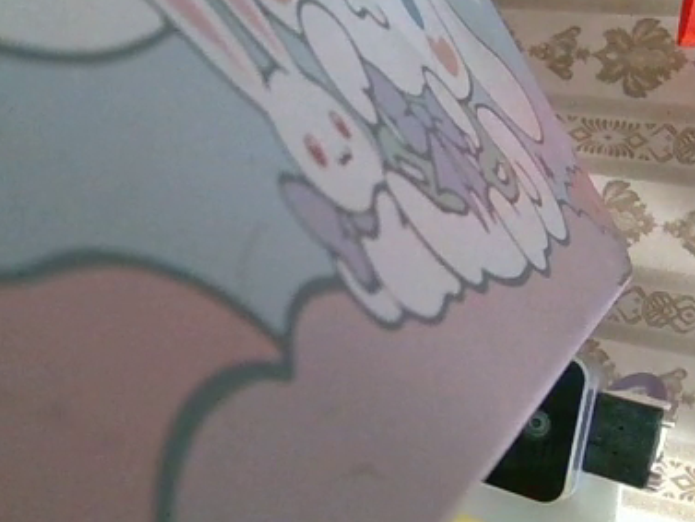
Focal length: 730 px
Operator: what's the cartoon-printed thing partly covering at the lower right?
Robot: a shiny black device
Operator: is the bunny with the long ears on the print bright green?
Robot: no, that bunny is white with pinkish ears.
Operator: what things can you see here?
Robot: a pastel bunny-print surface, a black device, patterned fabric
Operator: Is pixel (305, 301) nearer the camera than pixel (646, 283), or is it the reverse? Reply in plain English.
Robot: The nearer one is pixel (305, 301).
